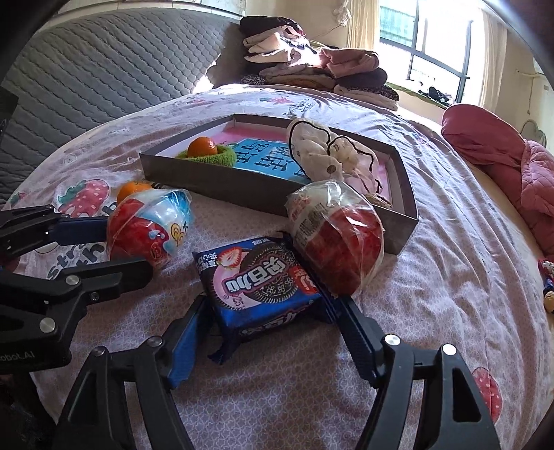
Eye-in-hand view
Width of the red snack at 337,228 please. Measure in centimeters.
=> around 6.7 cm
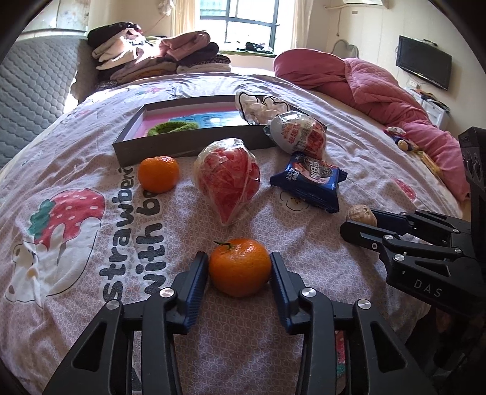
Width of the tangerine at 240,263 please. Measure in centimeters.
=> around 3.6 cm
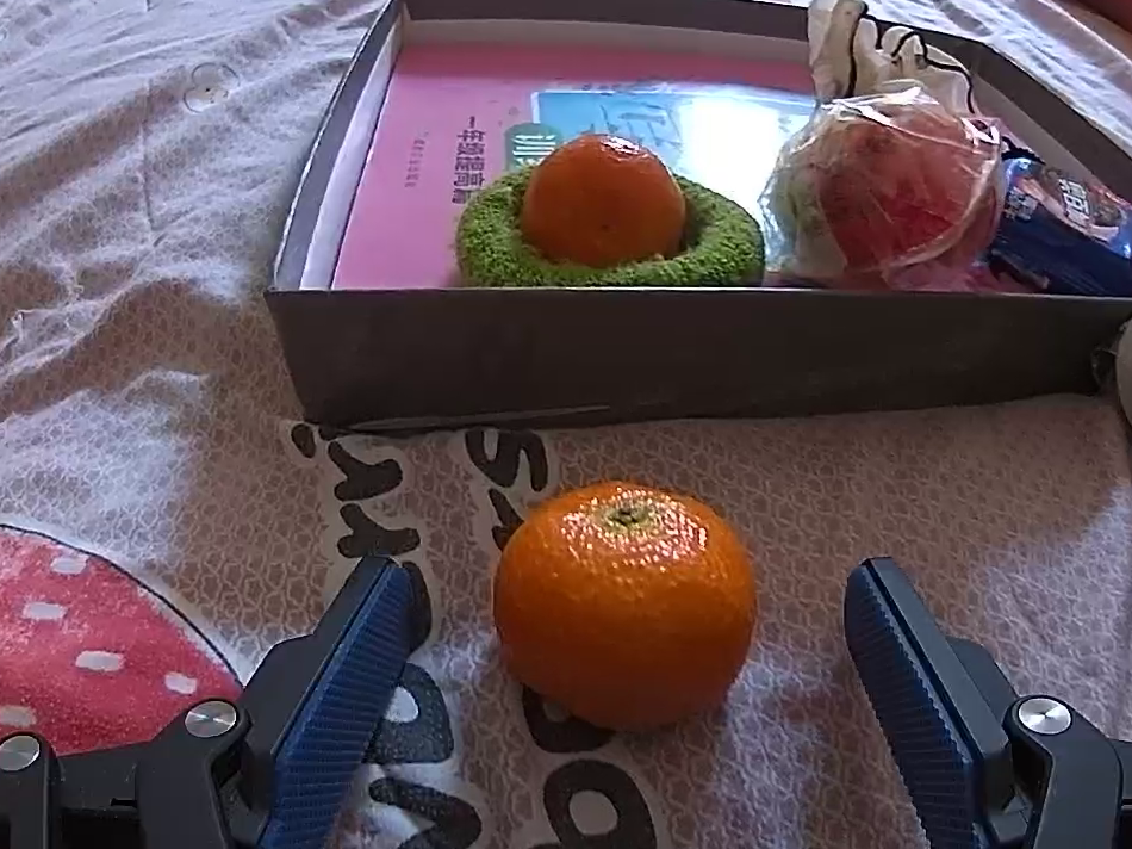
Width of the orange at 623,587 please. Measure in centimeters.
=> around 3.9 cm
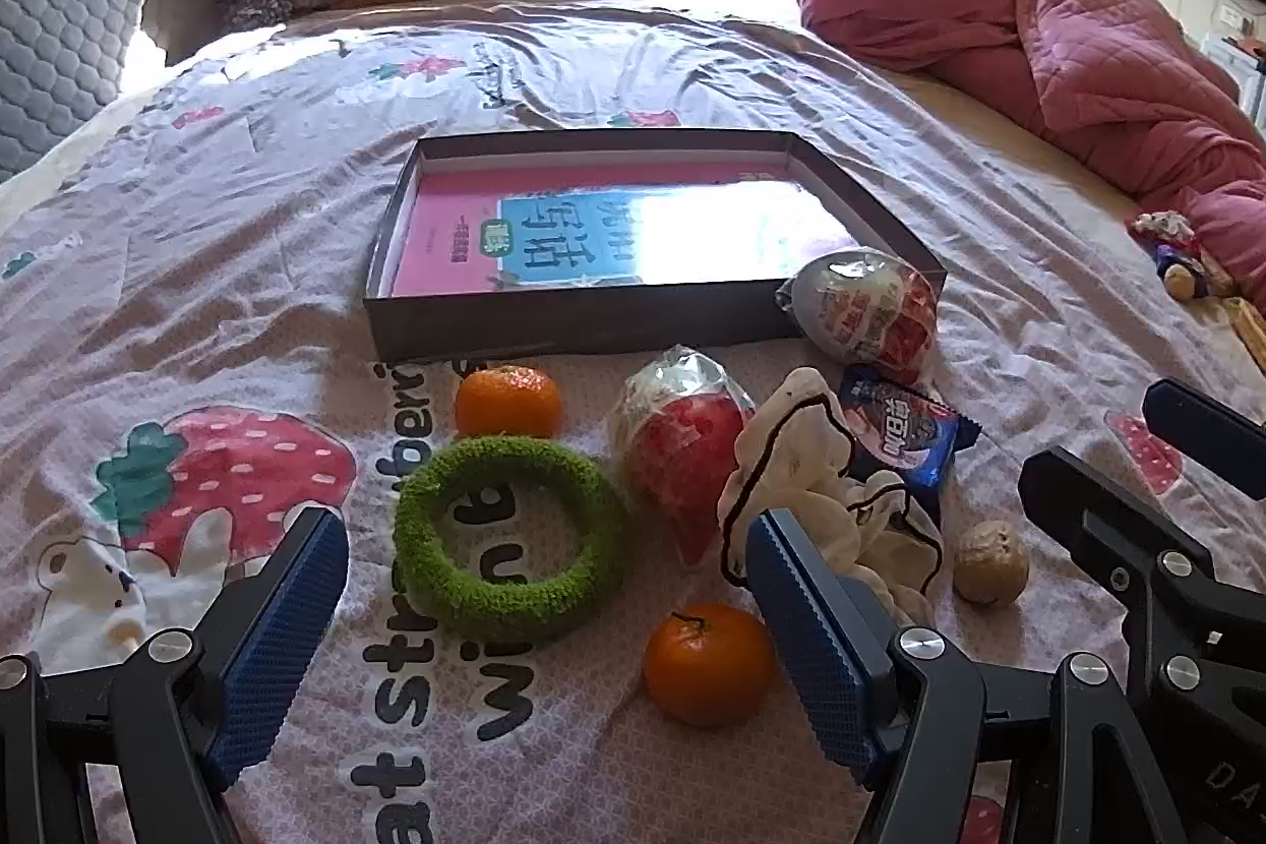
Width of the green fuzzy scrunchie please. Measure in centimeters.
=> around 7.5 cm
